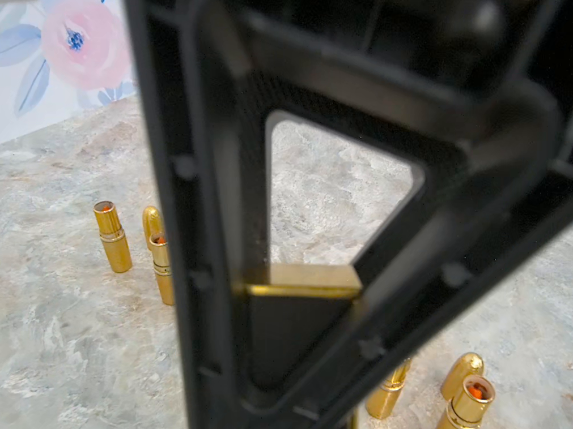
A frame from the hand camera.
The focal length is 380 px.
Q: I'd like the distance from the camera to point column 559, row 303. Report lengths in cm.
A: 32.7
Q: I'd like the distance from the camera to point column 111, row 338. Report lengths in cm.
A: 28.3
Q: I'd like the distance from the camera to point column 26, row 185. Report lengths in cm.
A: 44.5
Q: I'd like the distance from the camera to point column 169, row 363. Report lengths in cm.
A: 26.6
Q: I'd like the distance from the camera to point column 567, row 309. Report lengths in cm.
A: 32.1
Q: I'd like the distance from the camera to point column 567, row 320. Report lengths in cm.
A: 31.1
